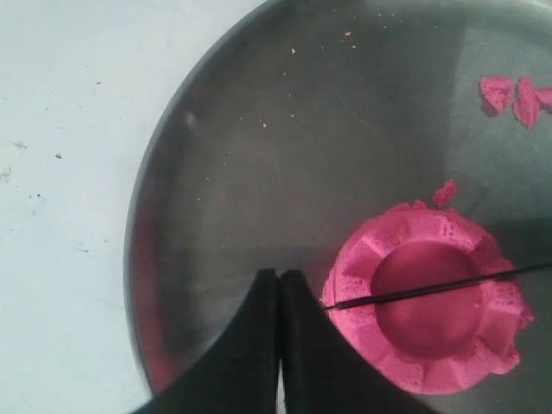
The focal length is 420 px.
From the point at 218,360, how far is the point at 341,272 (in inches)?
3.55

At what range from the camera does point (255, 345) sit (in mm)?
79

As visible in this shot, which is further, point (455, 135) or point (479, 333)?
point (455, 135)

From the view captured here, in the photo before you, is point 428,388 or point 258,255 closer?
point 428,388

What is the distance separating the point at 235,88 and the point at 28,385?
0.516 feet

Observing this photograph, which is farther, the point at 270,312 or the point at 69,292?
the point at 69,292

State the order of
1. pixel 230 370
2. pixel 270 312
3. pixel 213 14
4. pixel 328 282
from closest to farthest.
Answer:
1. pixel 230 370
2. pixel 270 312
3. pixel 328 282
4. pixel 213 14

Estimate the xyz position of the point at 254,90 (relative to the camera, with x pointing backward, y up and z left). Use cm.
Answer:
(-19.5, 4.5, 1.0)

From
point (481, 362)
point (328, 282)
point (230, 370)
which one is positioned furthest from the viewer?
point (328, 282)

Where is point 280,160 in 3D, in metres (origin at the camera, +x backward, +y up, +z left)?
(-0.193, 0.013, -0.003)

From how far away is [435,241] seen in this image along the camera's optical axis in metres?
0.158

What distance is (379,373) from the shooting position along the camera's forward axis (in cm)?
7.1

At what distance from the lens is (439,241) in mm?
158

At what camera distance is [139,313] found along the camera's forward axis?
17.4cm

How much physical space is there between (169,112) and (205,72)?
0.024m

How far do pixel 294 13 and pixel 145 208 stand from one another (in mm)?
110

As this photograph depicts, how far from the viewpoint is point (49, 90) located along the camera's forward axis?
20.9cm

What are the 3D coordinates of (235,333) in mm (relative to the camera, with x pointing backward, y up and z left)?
(-83, -28, 8)

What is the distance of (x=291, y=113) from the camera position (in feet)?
0.643

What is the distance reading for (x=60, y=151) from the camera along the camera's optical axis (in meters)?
0.203

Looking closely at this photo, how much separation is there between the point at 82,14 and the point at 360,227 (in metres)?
0.173

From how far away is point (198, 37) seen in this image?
209mm
